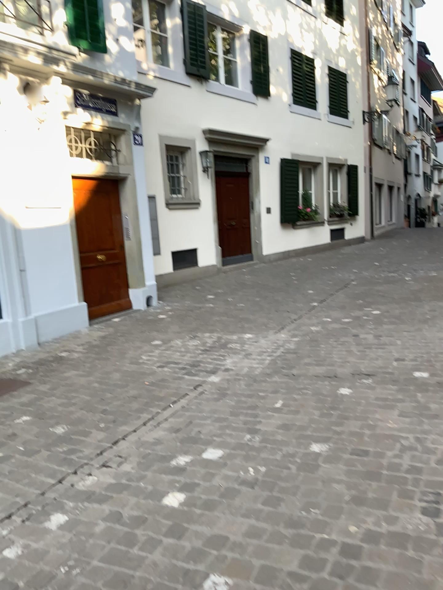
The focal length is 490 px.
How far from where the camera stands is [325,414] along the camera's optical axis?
300cm

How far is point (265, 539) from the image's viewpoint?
1.92 m

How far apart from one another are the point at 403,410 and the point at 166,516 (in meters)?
1.58

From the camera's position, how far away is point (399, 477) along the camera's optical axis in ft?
7.36

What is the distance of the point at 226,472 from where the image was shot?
2.46 metres

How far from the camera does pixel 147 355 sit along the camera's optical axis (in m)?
4.61

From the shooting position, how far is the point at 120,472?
2557mm

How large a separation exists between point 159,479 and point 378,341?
271 cm

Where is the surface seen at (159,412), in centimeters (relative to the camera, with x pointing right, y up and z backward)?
(-41, -83, -331)

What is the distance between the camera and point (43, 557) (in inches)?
76.7

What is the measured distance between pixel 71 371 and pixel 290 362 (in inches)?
74.4

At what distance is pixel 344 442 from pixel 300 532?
2.56 feet

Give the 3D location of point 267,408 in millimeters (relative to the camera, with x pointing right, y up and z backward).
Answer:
(307, -778, -3207)

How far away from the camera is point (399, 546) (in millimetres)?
1803

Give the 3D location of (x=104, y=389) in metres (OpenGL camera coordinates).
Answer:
(-0.90, -0.78, -3.80)

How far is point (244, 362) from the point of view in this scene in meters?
4.25

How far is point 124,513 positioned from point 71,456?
73 centimetres
